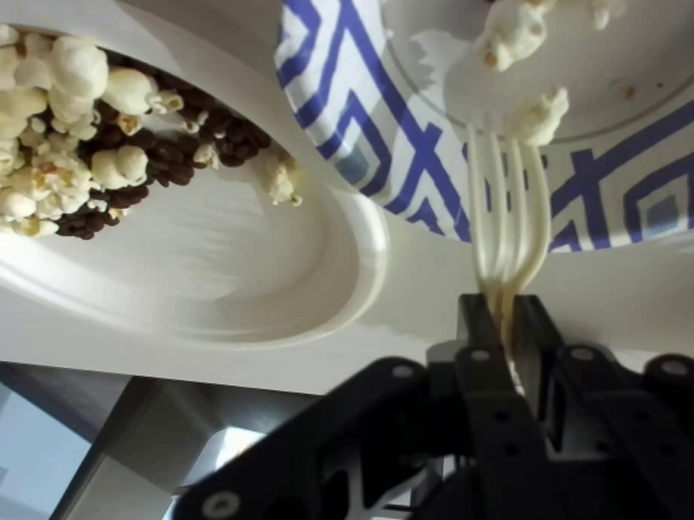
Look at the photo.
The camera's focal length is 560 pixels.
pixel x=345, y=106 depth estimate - 17 centimetres
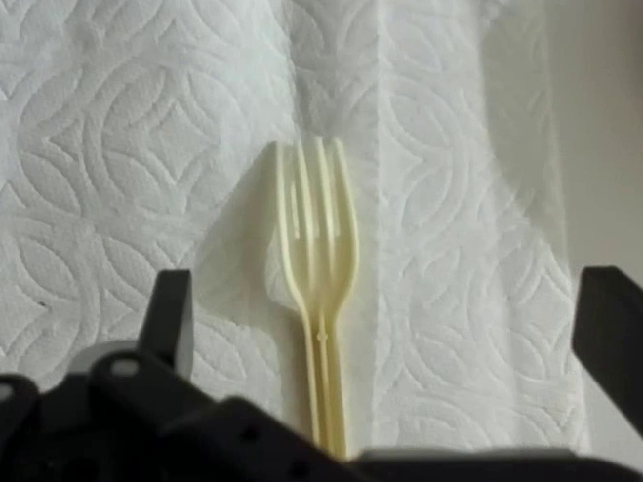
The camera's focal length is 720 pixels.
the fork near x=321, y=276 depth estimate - 23 centimetres
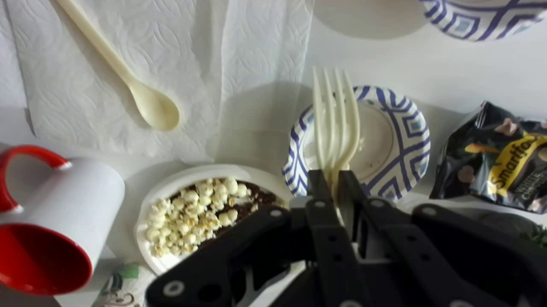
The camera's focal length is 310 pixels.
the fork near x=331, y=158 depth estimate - 17 centimetres
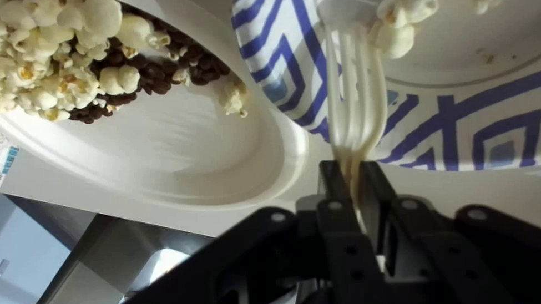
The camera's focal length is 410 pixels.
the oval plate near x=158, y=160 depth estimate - 32 centimetres
